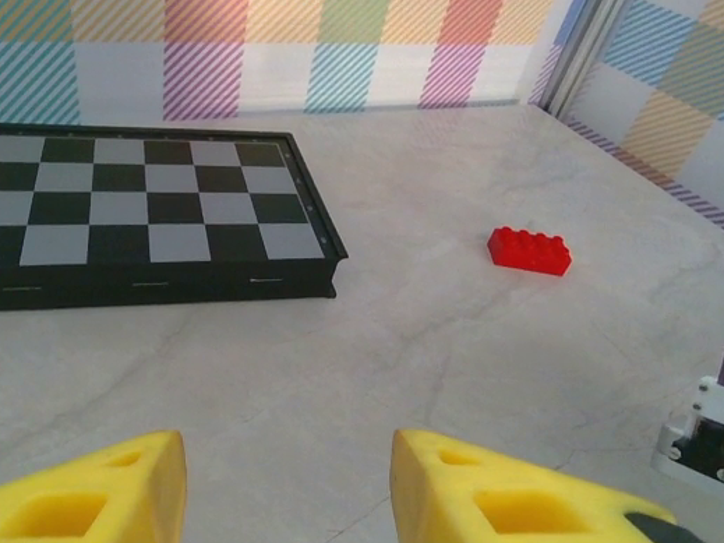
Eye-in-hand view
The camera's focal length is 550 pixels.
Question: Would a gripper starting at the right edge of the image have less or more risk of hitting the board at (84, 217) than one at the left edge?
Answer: less

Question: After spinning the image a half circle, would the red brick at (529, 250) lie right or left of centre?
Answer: left

